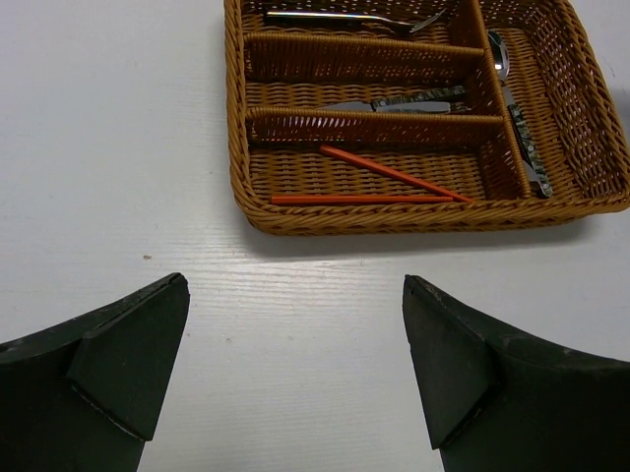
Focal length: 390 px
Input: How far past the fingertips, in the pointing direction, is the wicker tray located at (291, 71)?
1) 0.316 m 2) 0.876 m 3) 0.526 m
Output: 1
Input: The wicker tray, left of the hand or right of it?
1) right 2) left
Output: 2
